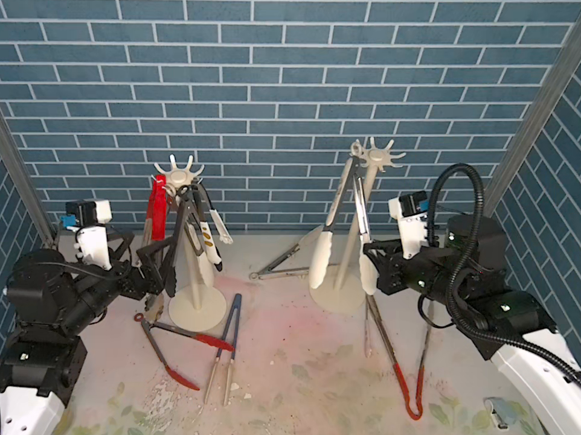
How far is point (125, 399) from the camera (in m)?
0.929
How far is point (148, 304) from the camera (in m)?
0.873
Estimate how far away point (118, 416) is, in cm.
90.4
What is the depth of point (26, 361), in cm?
49.9
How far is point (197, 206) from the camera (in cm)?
77.4
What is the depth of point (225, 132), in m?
1.027
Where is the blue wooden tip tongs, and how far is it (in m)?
(237, 298), 1.081 m
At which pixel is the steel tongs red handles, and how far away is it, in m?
(417, 414), 0.902 m
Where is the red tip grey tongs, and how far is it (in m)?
(214, 342), 0.999 m
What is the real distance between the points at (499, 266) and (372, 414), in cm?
48.4
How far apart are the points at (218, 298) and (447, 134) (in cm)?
66.6
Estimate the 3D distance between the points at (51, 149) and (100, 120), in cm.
16.2
